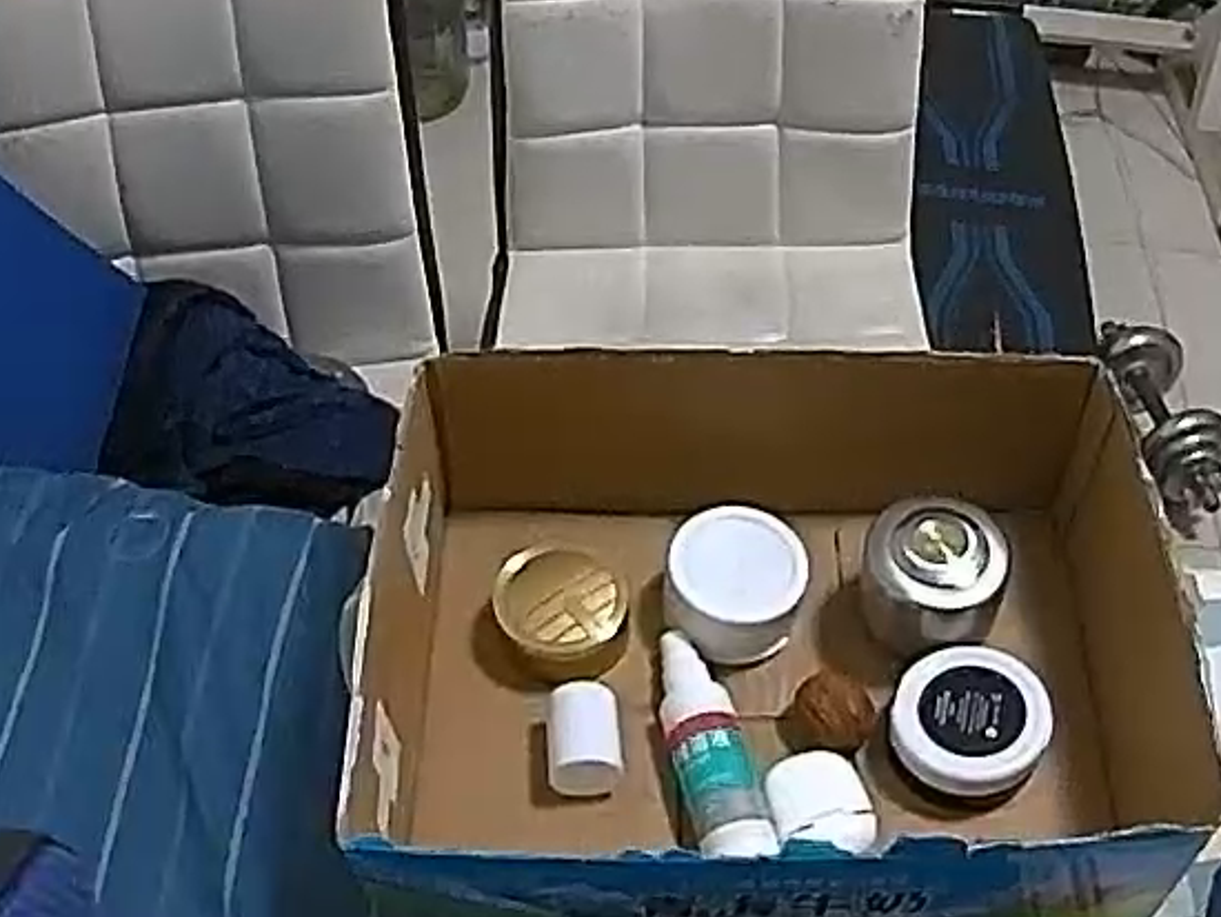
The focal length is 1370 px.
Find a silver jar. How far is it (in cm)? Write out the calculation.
Pixel: (937, 560)
Edge pixels: (935, 498), (935, 647)
Span in the image = 647 − 498 = 149 px
Actual span ≈ 6.8 cm
Distance from the camera = focal length × actual span / span in the image = 1370 × 6.8 / 149 = 62.5 cm
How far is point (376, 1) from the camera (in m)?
0.995
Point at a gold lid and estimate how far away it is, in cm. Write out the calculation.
Pixel: (553, 600)
Edge pixels: (491, 613), (627, 613)
Span in the image = 627 − 491 = 136 px
Actual span ≈ 6.2 cm
Distance from the camera = focal length × actual span / span in the image = 1370 × 6.2 / 136 = 62.5 cm
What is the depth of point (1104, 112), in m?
2.191
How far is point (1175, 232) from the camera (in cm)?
197.6
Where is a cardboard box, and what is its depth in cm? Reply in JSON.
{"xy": [518, 449], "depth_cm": 65.8}
